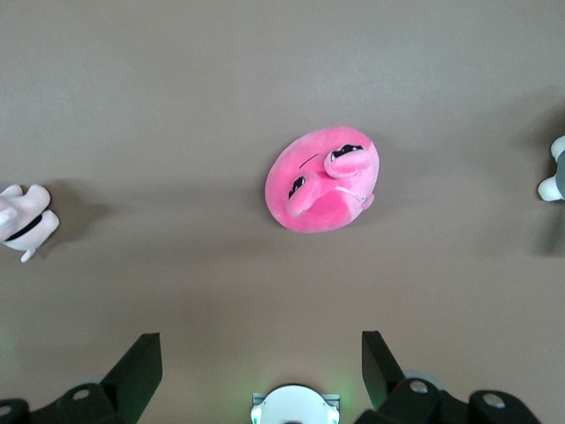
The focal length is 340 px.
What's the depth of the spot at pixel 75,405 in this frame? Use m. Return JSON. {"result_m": 0.10}
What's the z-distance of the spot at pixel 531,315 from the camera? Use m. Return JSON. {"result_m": 0.65}
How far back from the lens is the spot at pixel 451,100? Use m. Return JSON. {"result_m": 0.57}
